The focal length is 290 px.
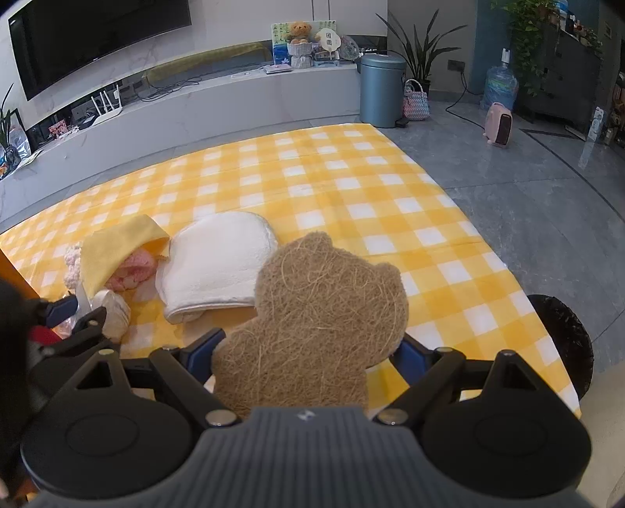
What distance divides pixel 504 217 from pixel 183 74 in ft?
6.039

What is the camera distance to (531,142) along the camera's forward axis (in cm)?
140.2

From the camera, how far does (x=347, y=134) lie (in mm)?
470

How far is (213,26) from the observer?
118.9 centimetres

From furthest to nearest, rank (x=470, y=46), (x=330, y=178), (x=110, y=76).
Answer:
(x=470, y=46)
(x=110, y=76)
(x=330, y=178)

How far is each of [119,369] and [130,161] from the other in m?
1.800

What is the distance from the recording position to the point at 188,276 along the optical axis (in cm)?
24.6

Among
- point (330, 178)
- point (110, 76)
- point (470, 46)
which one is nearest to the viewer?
point (330, 178)

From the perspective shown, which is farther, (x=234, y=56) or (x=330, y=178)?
(x=234, y=56)

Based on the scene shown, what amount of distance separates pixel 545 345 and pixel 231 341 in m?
0.269

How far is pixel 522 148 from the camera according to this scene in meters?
1.326

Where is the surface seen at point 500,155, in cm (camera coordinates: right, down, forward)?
(103.3, -59.0, 124.2)

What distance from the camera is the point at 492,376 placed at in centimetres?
6.6

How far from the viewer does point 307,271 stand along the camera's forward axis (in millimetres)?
120

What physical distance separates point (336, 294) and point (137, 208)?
0.372 meters

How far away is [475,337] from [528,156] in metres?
1.702

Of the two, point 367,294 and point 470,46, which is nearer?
point 367,294

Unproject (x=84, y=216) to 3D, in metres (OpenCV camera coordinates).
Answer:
(-0.369, -0.081, 0.376)

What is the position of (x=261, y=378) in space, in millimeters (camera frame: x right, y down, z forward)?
(-17, 42, 103)

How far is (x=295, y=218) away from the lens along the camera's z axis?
1.063 ft

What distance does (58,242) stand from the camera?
0.338 meters

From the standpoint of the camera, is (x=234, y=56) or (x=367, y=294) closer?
(x=367, y=294)

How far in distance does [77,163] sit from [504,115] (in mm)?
2487
